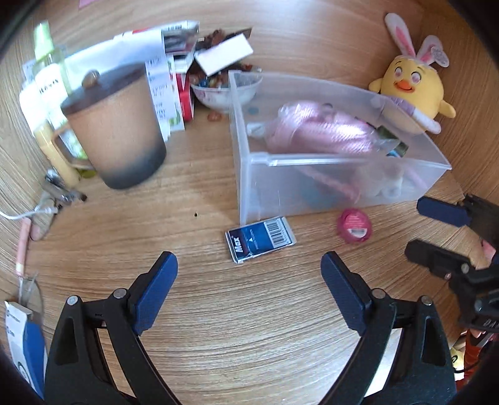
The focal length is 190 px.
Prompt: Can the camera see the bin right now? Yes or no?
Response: yes

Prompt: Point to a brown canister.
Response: (117,125)

